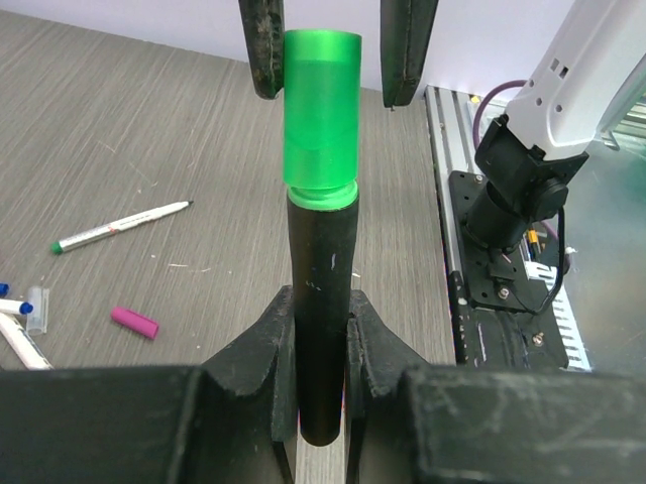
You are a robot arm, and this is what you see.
Q1. Can you see whether the surface at <263, 227> or the surface at <2, 345> is farther from the camera?
A1. the surface at <263, 227>

Q2. What's the camera depth reading for the surface at <272, 266>? No need to be exact.
A2. 42 cm

Q3. In terms of distance from the camera, does the surface at <541, 159> exceed the surface at <85, 452>?
A3. yes

Q4. Distance of the surface at <26, 111> from the lens? No need to be exact.
A4. 50 cm

Q5. Find the depth of the surface at <275, 130>. No need to be exact.
A5. 56 cm

Q6. Taking depth into account, what's the distance between the surface at <85, 452> and the surface at <2, 345>? No need to be exact.
A6. 38 cm

